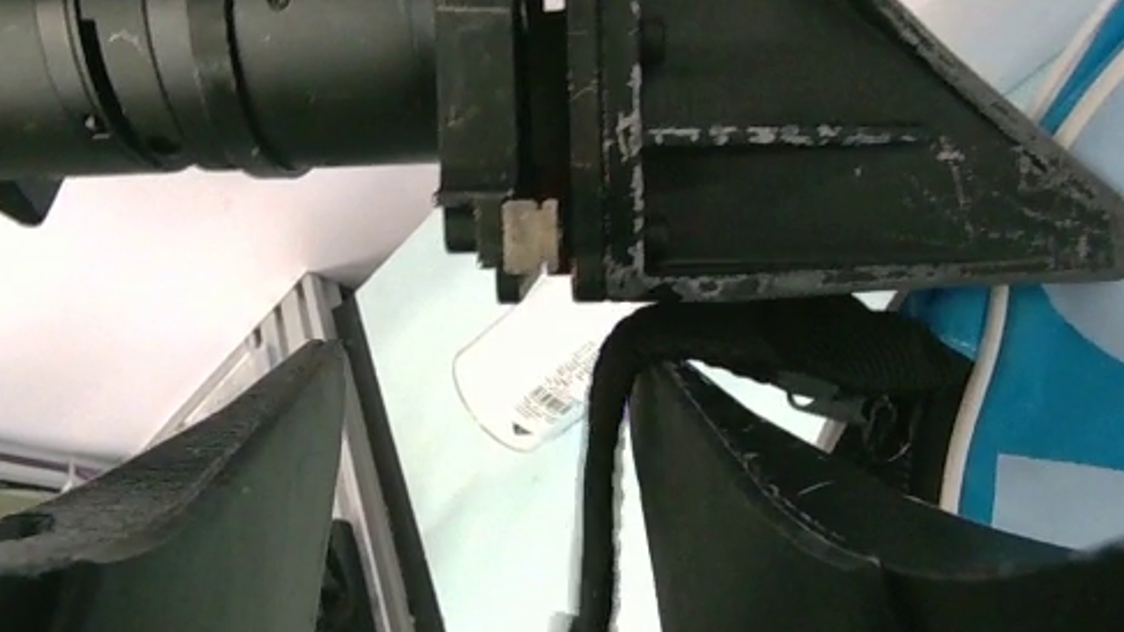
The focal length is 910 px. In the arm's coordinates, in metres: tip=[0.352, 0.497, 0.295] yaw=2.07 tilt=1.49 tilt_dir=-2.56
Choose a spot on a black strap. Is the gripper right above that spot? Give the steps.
Black strap: pixel (829, 349)
Spot straight below the gripper: (1000, 585)
Gap right in the picture ≈ 0.042 m, ignoring height (the point only appears left of the landing spot because of the viewpoint)
Gap up in the picture ≈ -0.002 m
Picture right, in the arm's axes = (cos(yaw), sin(yaw)) = (cos(2.07), sin(2.07)) = (-0.479, 0.878)
Picture up, in the arm's axes = (-sin(yaw), cos(yaw)) = (-0.878, -0.479)
Move = gap right × picture right + gap up × picture up = 0.042 × (-0.479, 0.878) + (-0.002) × (-0.878, -0.479) = (-0.018, 0.038) m
Target = tip + move = (0.352, 0.497) + (-0.018, 0.038) = (0.334, 0.535) m
Distance to move = √((-0.018)² + 0.038²) = 0.042 m
Lined up (within 0.02 m)? 0.042 ≥ 0.02, so no
